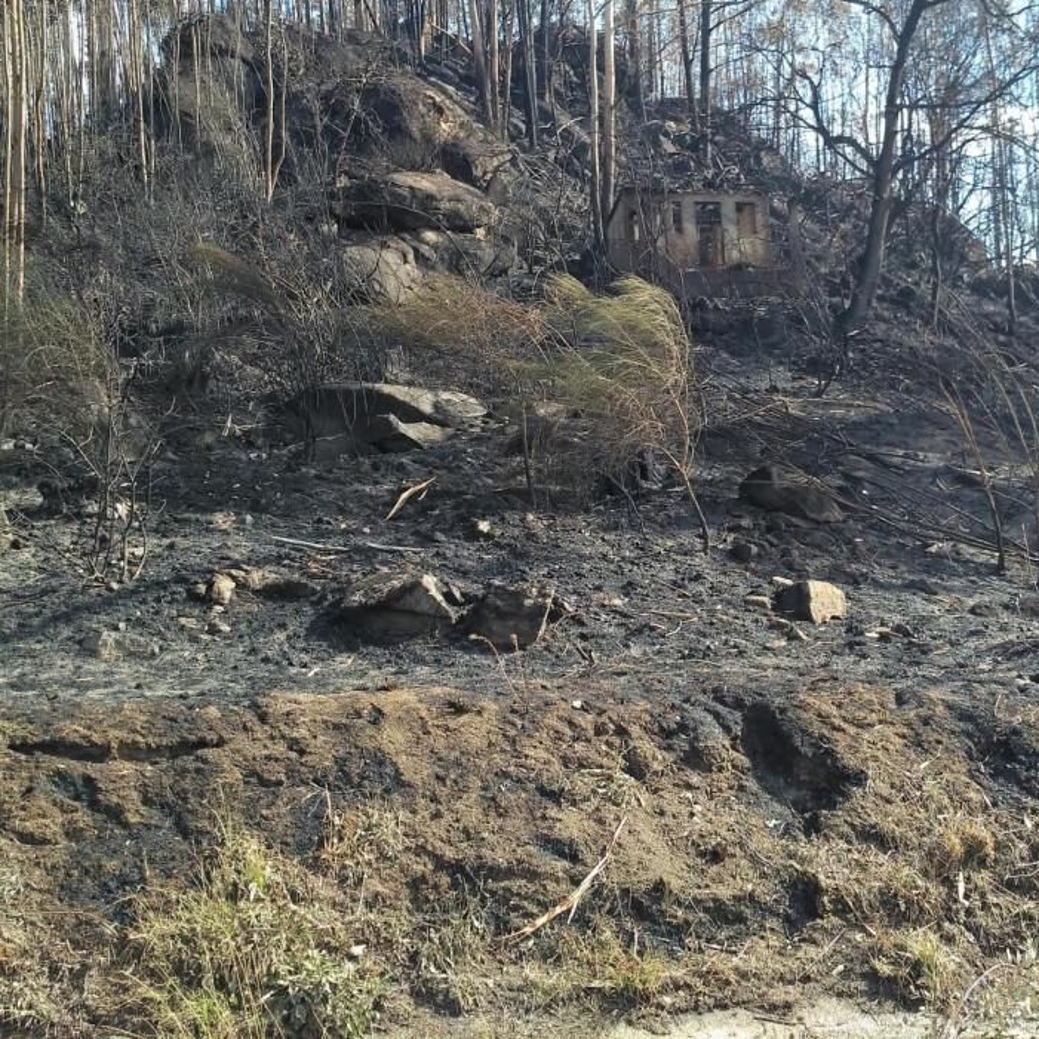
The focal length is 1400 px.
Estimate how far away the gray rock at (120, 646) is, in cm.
675.0
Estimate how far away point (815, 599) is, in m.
7.887
